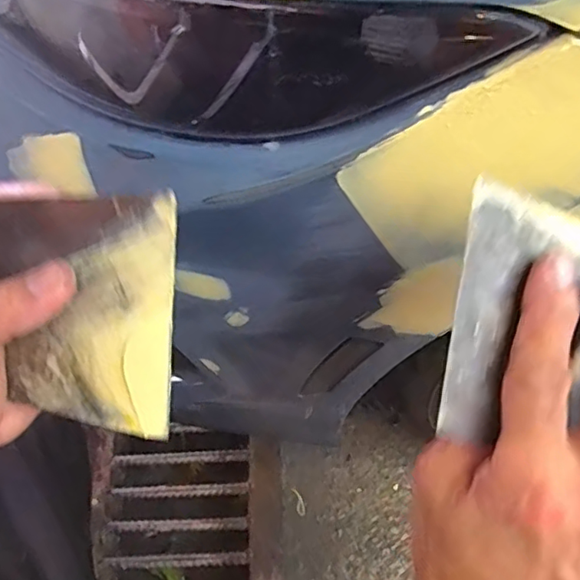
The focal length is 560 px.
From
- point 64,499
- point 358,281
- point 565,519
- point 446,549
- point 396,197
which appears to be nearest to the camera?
point 565,519

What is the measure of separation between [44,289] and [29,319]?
0.048ft

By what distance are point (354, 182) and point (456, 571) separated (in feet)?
0.600

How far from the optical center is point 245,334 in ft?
1.420

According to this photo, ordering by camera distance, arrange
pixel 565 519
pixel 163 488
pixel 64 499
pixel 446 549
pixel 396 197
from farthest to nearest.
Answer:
pixel 163 488
pixel 64 499
pixel 396 197
pixel 446 549
pixel 565 519

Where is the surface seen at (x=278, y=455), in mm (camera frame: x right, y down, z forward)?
(-17, 257, 851)

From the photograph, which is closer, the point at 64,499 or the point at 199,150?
the point at 199,150

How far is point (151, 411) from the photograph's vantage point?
272 millimetres

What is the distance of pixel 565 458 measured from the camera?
201 mm

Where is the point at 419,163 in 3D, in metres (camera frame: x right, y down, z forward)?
(0.062, -0.061, 0.271)

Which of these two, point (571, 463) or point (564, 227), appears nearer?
point (571, 463)

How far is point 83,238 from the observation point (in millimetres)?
238

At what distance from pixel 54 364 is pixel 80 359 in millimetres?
14

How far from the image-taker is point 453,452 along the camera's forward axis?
23.2cm

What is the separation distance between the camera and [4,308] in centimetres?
22.8

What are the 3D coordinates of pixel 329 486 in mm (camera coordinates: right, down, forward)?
(60, 299, 827)

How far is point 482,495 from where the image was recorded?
0.213 meters

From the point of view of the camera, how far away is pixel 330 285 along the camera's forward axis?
35.4 centimetres

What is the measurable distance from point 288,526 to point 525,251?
26.99 inches

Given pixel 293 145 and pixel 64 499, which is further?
pixel 64 499

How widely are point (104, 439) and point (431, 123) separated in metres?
0.800

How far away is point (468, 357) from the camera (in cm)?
22.1

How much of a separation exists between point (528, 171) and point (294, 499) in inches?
26.65
